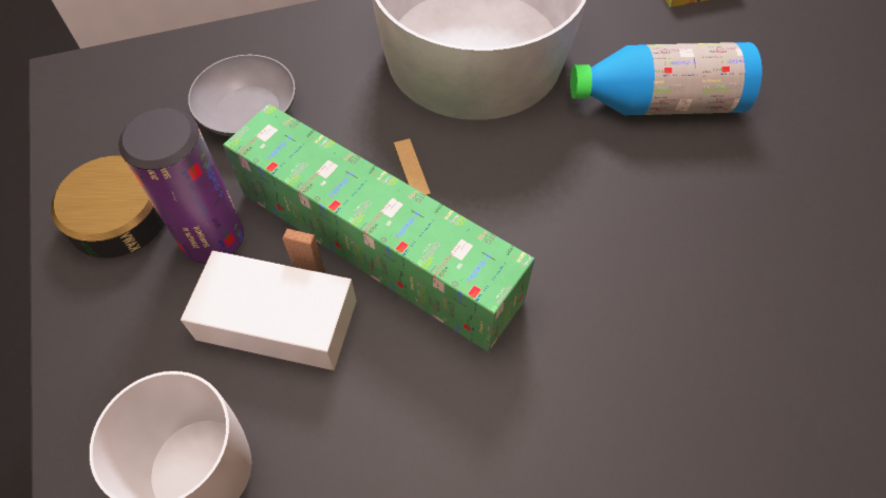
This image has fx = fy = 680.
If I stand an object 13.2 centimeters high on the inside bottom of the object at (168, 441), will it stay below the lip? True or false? False
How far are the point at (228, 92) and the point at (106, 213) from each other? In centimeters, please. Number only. 17.3
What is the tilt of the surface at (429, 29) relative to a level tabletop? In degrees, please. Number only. 0
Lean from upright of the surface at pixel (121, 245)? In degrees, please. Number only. 0
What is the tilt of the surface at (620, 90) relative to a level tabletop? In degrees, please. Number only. 67
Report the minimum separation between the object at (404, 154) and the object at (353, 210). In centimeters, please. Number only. 2.7
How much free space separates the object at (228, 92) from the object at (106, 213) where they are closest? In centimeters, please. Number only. 6.0
